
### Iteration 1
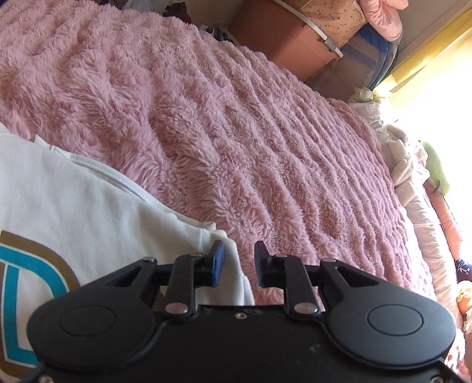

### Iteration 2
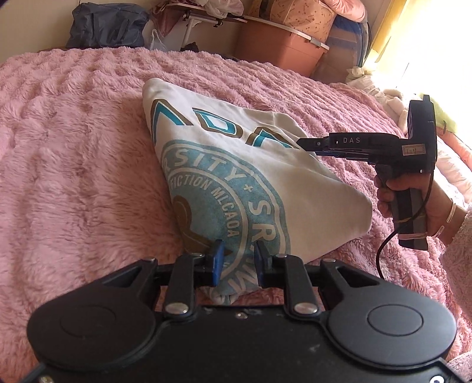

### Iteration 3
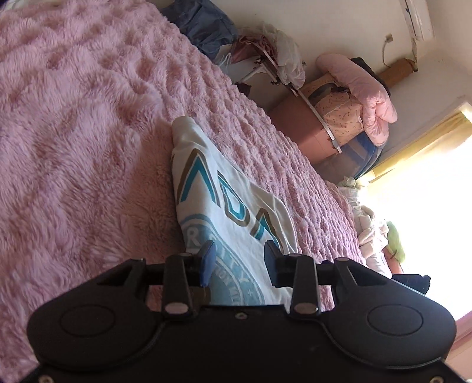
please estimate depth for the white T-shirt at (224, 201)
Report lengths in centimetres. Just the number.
29.5

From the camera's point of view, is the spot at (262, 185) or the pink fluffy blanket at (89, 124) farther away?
spot at (262, 185)

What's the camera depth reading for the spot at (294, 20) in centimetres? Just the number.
130.5

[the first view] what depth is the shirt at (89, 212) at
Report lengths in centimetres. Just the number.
13.9

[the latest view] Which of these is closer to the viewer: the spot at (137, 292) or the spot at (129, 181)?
spot at (137, 292)

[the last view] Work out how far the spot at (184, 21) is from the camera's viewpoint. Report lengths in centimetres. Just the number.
102.9

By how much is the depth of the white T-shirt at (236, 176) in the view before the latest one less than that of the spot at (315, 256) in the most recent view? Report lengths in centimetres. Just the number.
39.5

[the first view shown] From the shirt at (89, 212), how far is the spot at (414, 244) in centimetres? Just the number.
106.7

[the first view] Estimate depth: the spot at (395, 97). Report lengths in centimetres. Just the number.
97.9

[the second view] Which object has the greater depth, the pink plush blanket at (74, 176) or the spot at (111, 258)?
pink plush blanket at (74, 176)

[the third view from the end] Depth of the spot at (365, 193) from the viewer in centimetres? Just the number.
53.1

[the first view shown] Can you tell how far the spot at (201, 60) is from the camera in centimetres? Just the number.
39.8

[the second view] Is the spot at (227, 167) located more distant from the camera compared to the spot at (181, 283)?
Yep.

